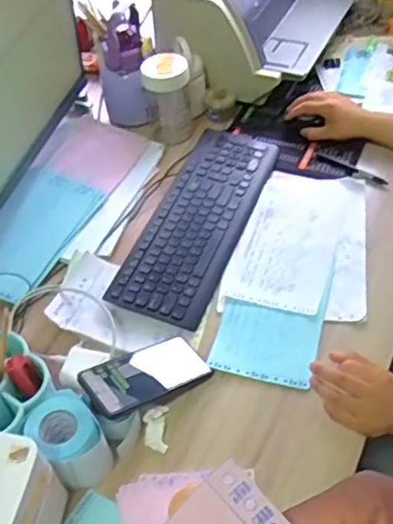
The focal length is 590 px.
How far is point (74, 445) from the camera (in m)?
0.660
